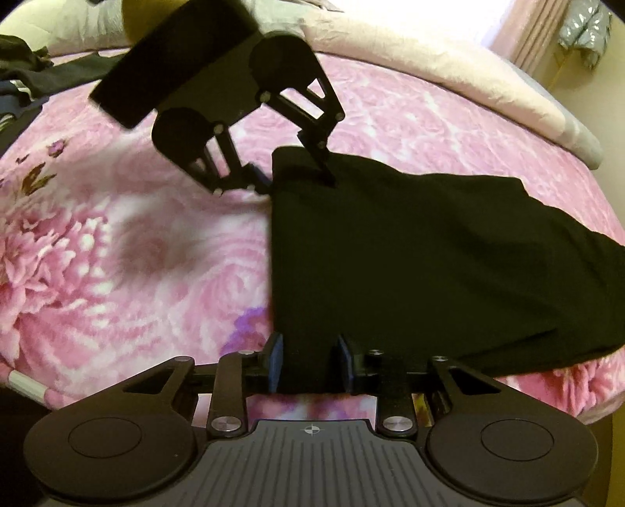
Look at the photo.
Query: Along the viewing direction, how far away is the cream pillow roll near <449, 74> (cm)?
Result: 53.1 centimetres
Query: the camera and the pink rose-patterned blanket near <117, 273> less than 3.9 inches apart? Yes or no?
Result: no
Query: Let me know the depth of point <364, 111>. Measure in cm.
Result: 35.8 centimetres
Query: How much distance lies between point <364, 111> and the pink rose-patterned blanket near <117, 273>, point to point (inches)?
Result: 14.2 inches
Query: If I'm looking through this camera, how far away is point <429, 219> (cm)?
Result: 22.6 centimetres
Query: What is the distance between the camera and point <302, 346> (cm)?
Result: 16.3 centimetres
